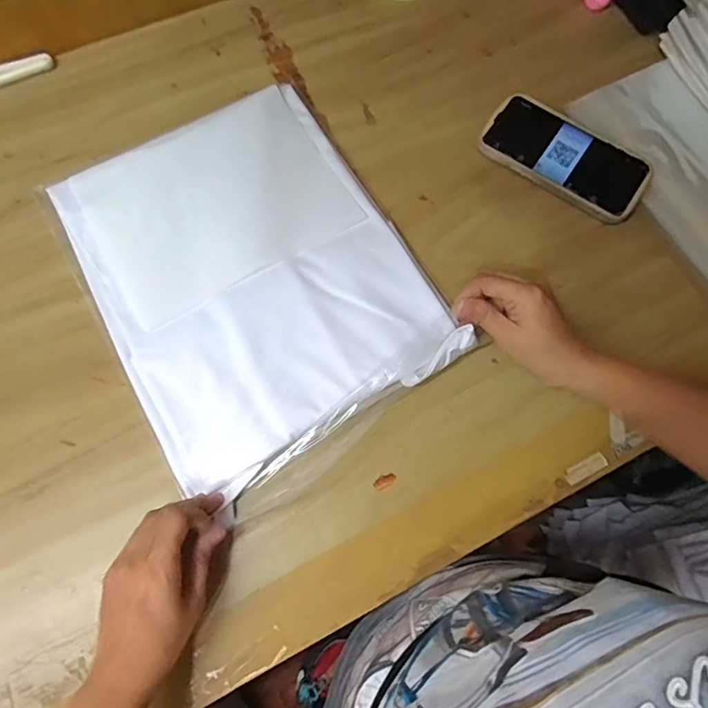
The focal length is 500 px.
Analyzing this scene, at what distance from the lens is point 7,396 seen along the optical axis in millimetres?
411

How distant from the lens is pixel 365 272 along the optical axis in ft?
1.424

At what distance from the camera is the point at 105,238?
0.437 metres

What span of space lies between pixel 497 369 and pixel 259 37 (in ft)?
1.416

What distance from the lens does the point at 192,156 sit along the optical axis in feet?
1.518

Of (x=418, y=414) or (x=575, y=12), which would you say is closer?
(x=418, y=414)

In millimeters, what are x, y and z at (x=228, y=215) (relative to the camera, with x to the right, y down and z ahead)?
(-113, -126, 448)

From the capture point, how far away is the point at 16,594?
36.0 centimetres

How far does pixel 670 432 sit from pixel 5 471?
0.500 m

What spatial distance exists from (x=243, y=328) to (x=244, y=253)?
0.238 feet

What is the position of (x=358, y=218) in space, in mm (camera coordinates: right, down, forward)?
(4, -123, 450)

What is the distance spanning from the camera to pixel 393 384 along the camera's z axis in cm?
40.4

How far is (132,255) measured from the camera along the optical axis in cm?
43.3

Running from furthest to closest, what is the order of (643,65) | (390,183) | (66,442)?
(643,65) → (390,183) → (66,442)

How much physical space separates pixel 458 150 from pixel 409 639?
17.10 inches

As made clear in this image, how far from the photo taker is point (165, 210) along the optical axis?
0.448m

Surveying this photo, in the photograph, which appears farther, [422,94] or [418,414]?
[422,94]

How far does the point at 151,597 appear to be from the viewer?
0.303m

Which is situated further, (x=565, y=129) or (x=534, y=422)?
(x=565, y=129)

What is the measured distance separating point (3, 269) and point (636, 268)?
0.573m

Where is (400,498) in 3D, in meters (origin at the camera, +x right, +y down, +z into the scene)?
(0.037, 0.114, 0.392)

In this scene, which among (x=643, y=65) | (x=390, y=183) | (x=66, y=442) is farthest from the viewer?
(x=643, y=65)

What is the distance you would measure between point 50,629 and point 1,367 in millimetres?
211
